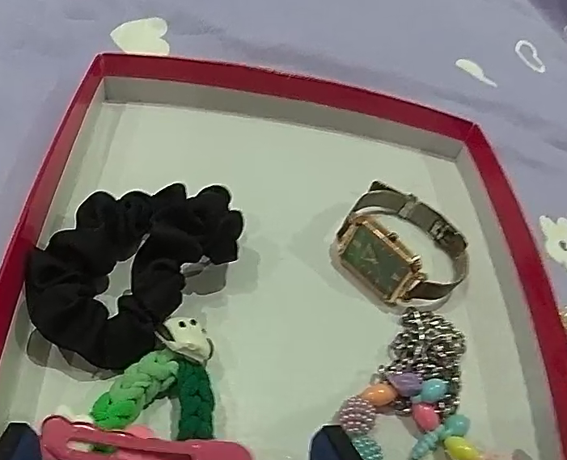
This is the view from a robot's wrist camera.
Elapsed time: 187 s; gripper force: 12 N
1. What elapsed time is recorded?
The recorded elapsed time is 187 s.
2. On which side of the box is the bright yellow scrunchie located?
The scrunchie is black rather than yellow, and it is on the left side of the box.
3. Find the distance between the point at (532,65) and the camera. Answer in centimetres. Digits only.
43.2
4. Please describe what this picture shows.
The picture shows a shallow box with a red rim on a patterned cloth, holding several personal accessories, including a scrunchie, a wristwatch, braided green cords and beaded items.
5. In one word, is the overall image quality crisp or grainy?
Grainy
